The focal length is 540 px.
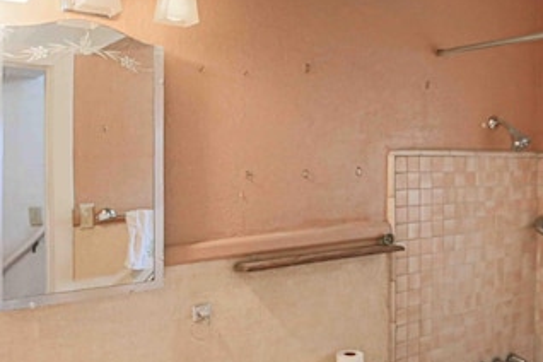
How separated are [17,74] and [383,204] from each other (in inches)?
49.9

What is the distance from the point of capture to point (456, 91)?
7.32 feet

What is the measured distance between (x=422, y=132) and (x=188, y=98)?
98cm

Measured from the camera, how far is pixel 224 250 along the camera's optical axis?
1731mm

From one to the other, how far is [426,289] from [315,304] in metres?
0.53

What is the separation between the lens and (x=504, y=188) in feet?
7.75

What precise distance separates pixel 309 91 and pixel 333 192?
372 millimetres

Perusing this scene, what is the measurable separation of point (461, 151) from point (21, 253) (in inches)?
65.2

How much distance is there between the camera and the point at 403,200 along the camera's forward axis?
2.08 metres

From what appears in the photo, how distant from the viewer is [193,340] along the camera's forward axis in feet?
5.60

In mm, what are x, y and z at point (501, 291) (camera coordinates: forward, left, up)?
(2371, -1062, -509)

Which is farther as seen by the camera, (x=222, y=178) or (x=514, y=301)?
(x=514, y=301)

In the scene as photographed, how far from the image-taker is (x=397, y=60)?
6.82 feet

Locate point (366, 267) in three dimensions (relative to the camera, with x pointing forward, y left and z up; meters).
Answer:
(2.01, -0.36, -0.32)

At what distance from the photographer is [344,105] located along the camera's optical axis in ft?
6.43

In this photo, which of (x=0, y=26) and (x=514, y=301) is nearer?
(x=0, y=26)

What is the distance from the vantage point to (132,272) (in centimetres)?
160

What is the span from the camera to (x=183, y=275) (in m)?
1.68

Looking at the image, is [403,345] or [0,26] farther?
[403,345]

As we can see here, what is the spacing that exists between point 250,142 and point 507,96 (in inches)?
53.2

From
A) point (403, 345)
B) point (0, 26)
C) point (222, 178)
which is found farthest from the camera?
point (403, 345)

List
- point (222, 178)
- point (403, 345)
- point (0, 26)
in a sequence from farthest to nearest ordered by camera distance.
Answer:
point (403, 345) > point (222, 178) > point (0, 26)

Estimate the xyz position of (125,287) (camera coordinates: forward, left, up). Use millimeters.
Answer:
(1592, 393, -294)
